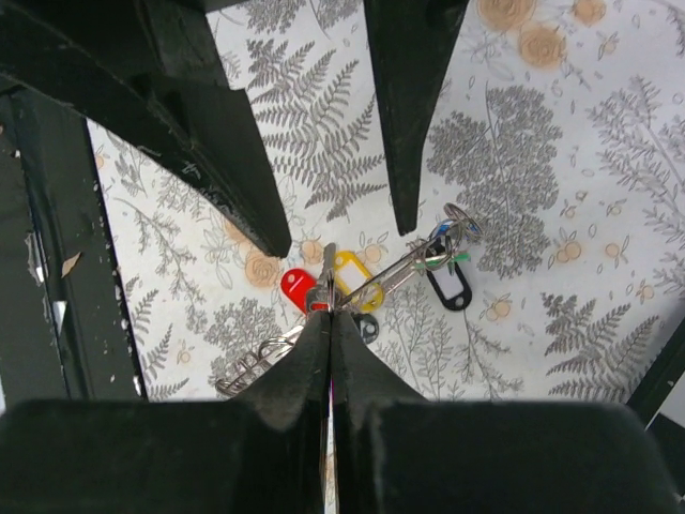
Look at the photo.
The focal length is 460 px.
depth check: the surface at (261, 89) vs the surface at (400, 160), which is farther The surface at (261, 89).
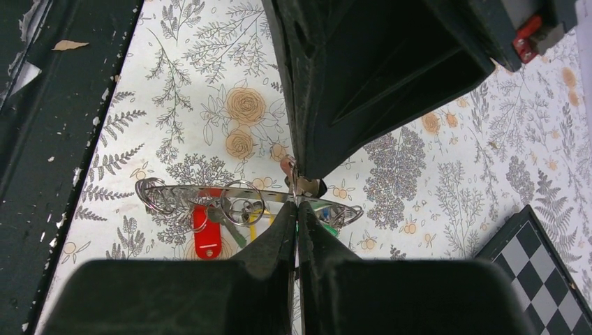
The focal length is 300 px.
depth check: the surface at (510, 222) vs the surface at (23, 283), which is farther The surface at (510, 222).
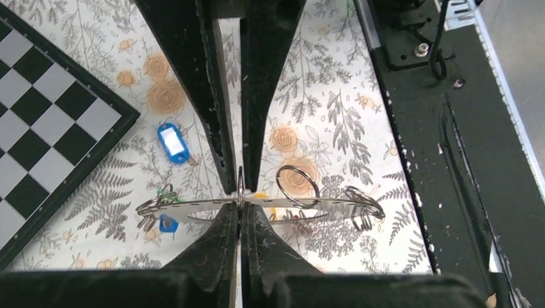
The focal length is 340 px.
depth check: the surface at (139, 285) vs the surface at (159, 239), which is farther The surface at (159, 239).
